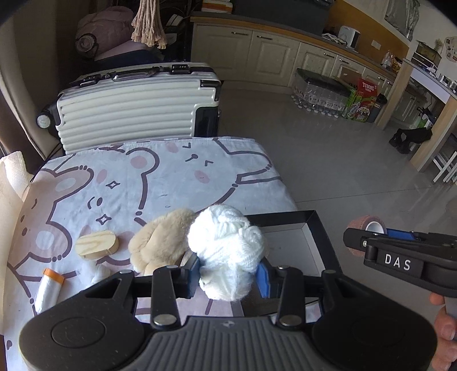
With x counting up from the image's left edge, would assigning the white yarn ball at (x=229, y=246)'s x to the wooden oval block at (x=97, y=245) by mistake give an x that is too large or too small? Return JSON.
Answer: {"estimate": "too large"}
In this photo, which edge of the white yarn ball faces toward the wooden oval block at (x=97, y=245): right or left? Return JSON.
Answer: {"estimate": "left"}
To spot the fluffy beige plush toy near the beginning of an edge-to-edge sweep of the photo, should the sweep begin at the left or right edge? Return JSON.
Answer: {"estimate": "left"}
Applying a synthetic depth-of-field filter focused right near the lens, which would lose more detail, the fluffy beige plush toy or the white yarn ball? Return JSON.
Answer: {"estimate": "the fluffy beige plush toy"}
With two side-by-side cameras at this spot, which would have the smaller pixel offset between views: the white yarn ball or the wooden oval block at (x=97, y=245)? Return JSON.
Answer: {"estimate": "the wooden oval block"}
